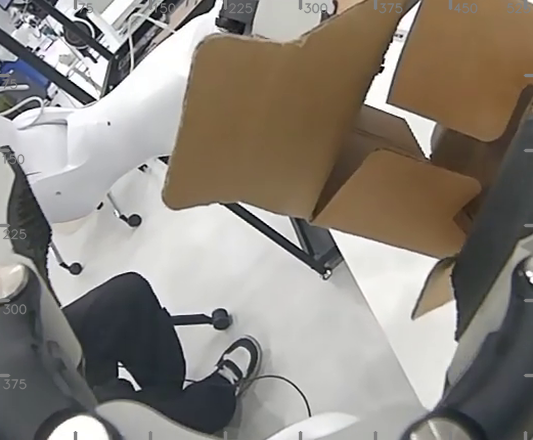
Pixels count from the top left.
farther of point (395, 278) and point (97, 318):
point (97, 318)
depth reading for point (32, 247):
103 millimeters
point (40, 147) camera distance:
464 millimeters
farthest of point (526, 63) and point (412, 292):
point (412, 292)
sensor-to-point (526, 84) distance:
132 millimeters
